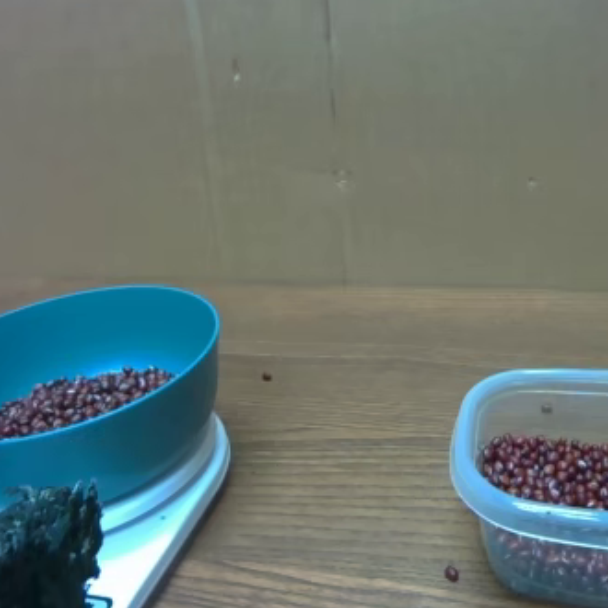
How should I move, left or right, to get my gripper in line with the bowl at <87, 332>?
left
how far ahead along the gripper direction is the bowl at <87, 332>
I need it in millimeters.
285
